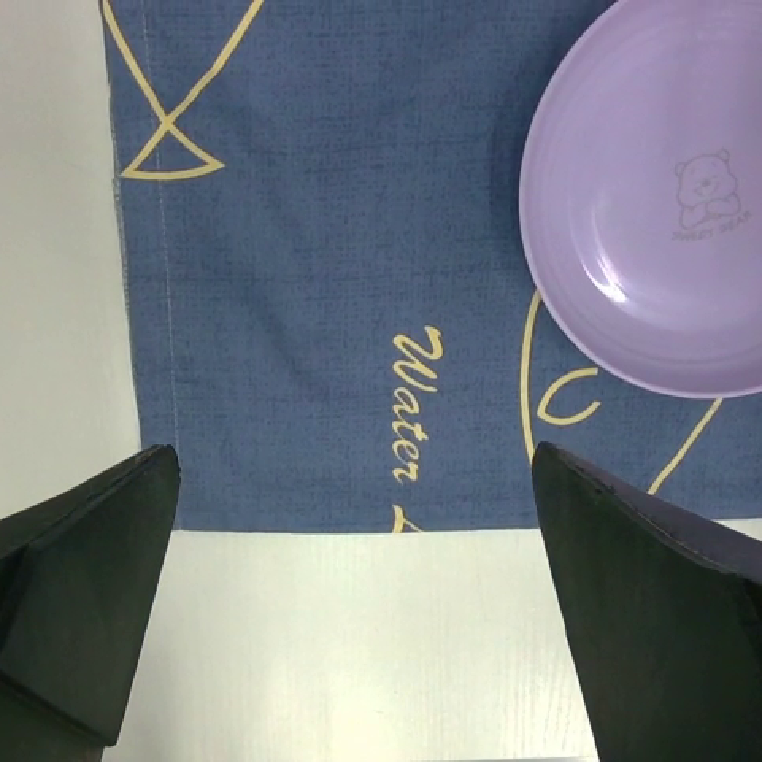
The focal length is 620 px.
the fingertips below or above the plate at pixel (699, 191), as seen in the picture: below
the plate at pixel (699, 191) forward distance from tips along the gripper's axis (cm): 19.0
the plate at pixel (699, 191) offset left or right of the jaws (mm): right 172
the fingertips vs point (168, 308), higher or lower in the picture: lower
